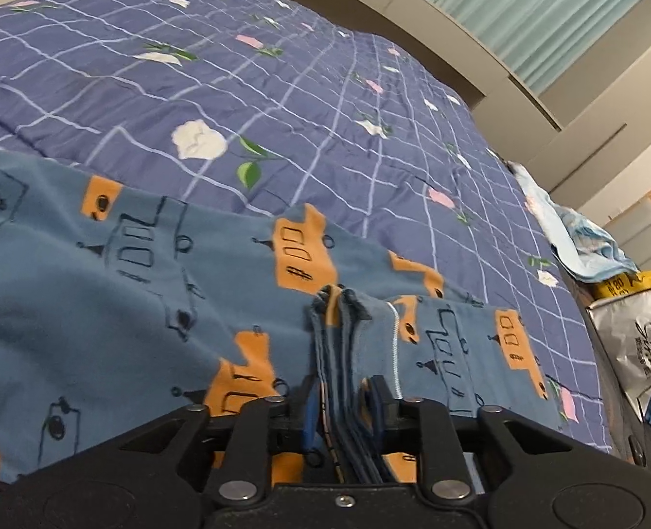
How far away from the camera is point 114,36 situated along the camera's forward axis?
0.933 feet

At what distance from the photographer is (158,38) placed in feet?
1.07

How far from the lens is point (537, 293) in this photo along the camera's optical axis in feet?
1.45

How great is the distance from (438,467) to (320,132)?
1.209 ft

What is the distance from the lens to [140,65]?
0.27 m

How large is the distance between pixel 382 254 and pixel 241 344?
0.435 feet

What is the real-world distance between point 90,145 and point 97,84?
86mm

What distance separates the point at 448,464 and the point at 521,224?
2.031ft

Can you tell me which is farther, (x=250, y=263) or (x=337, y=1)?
(x=337, y=1)

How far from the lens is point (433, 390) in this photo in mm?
192

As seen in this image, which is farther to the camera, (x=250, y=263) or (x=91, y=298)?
(x=250, y=263)

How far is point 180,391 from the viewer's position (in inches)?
4.89

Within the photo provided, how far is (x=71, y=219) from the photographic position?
0.14 meters

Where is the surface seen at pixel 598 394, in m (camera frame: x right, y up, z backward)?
(0.373, -0.170, -0.372)

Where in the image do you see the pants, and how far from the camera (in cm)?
(97, 293), 11.9 cm

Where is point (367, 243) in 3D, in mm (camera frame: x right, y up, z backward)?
(30, 15, -260)

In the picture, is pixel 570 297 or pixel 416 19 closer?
pixel 570 297

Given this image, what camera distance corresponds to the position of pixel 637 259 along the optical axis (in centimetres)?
121.6

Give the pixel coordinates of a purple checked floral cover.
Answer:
(292, 89)

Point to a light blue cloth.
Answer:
(579,234)
